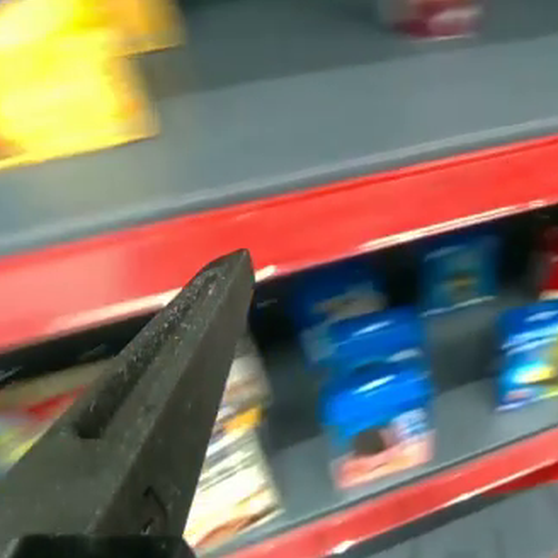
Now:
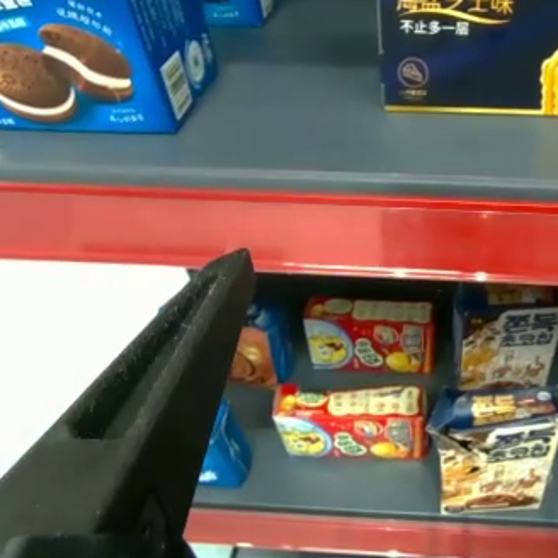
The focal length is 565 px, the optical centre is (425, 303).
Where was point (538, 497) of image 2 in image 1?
[274, 503]
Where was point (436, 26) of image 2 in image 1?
out of view
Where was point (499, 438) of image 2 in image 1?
hidden
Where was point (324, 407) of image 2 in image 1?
hidden
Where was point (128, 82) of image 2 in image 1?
out of view
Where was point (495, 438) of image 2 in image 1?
hidden
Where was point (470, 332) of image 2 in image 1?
hidden
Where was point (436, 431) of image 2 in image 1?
hidden
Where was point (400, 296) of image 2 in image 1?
[94, 359]
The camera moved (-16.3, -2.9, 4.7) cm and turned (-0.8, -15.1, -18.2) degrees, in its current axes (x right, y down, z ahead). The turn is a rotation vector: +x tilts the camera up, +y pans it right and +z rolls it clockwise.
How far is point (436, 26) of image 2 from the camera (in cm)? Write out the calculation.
Same point in image 1: out of view, so can't triangulate
Depth by eye ≈ 25.8 cm
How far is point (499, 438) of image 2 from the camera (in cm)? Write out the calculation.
Same point in image 1: hidden, so can't triangulate
Depth by eye ≈ 44.8 cm
